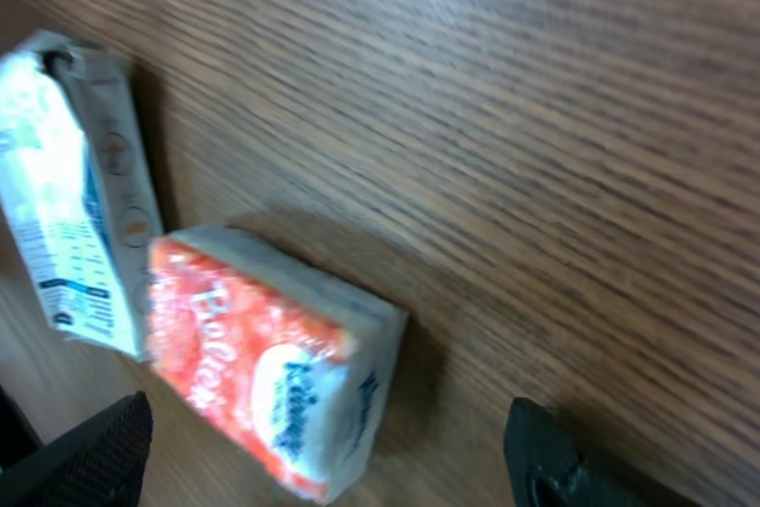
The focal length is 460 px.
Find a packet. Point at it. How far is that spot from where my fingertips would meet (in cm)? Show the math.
Where the fingertips would meet: at (326, 418), depth ≈ 9.5 cm
Packet: at (272, 338), depth ≈ 10.9 cm
Ahead = object depth - fingertip depth = 10.9 - 9.5 = 1.4 cm
Right of the fingertips ≈ -1.3 cm
Down from the fingertips ≈ -1.4 cm
Total distance = sqrt(ahead^2 + right^2 + down^2) = sqrt(1.4^2 + (-1.3)^2 + (-1.4)^2) = 2.4 cm
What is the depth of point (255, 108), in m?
0.135
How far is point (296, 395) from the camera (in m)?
0.106
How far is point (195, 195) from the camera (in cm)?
16.2
